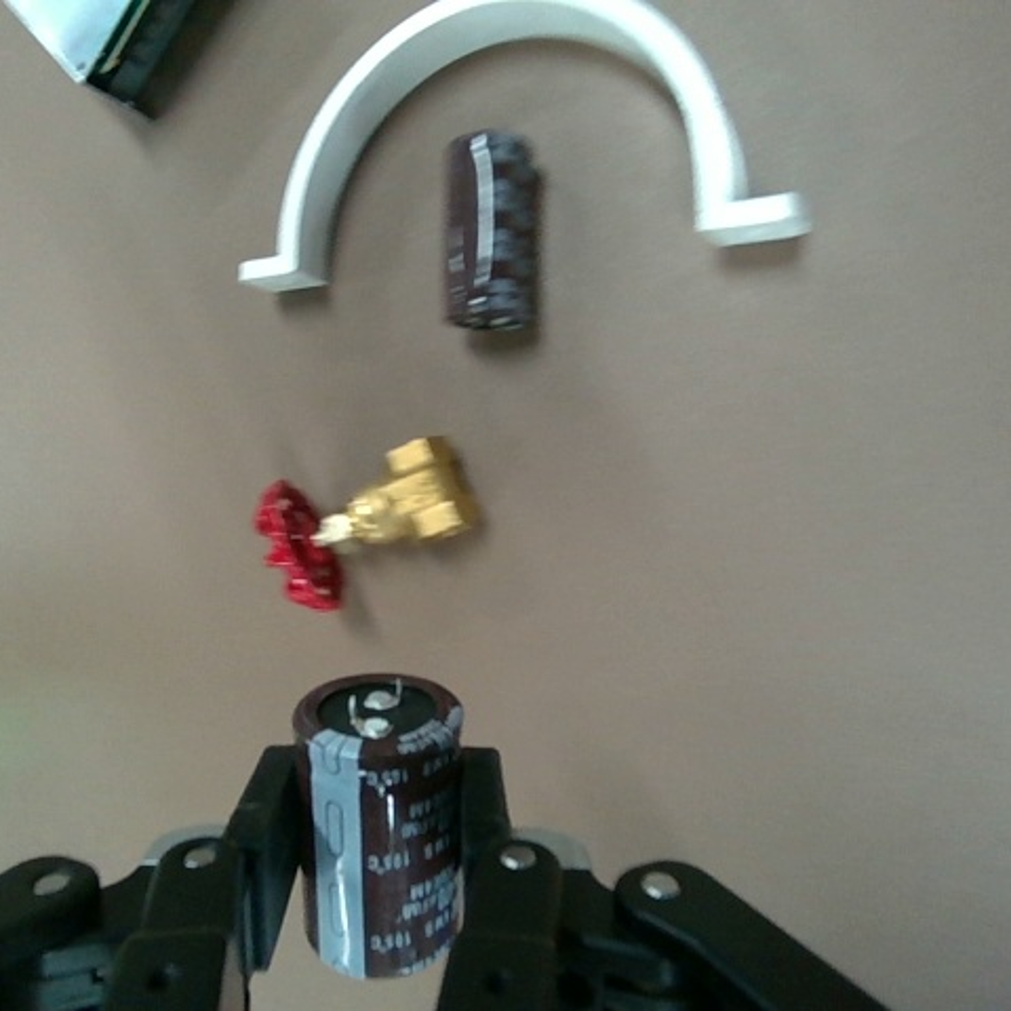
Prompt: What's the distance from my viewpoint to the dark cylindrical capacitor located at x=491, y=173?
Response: The camera is 0.270 m from the dark cylindrical capacitor located at x=491, y=173.

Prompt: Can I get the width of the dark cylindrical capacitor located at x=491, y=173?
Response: Approximately 0.031 m.

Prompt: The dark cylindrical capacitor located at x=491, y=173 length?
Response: About 0.064 m, I think.

